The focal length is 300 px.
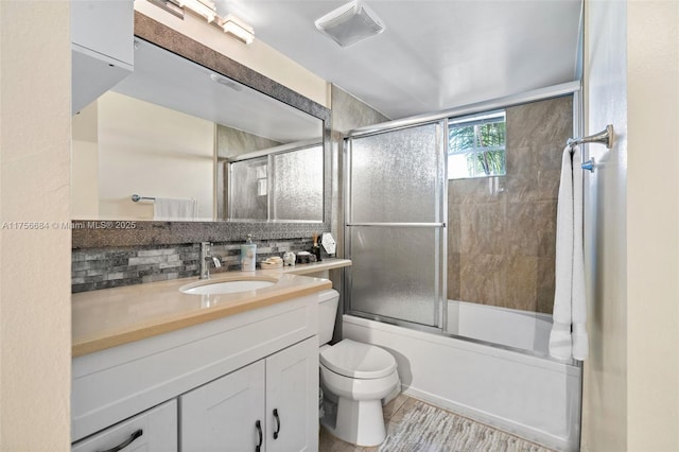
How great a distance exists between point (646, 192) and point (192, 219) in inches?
64.1

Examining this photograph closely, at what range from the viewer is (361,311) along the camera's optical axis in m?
2.44

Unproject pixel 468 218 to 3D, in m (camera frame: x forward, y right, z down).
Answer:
(2.79, 1.20, -0.07)

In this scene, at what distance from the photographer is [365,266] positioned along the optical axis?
8.03 feet

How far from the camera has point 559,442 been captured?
1594mm

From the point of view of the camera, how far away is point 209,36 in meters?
1.62

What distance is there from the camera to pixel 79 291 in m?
1.15

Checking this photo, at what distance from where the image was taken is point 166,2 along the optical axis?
143cm

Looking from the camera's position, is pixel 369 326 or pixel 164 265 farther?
pixel 369 326

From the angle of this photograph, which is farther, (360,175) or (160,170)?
(360,175)

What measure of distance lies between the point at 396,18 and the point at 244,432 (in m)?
2.11

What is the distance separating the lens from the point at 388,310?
2.30 metres

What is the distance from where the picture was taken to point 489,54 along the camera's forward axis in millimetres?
2064

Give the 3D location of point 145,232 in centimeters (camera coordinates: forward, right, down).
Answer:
(134, -86, 3)

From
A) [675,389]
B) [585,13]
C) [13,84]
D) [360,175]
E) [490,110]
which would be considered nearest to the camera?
[13,84]

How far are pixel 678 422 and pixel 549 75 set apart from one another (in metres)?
2.57

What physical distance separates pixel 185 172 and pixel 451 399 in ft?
6.77

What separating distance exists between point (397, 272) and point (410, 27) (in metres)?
1.61

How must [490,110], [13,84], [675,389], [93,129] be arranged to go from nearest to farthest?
[13,84], [675,389], [93,129], [490,110]

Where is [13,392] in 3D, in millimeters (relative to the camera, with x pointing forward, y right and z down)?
(359, -390, 199)

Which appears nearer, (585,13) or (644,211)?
(644,211)

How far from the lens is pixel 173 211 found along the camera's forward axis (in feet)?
4.77

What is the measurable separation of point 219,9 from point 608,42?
1.72 metres
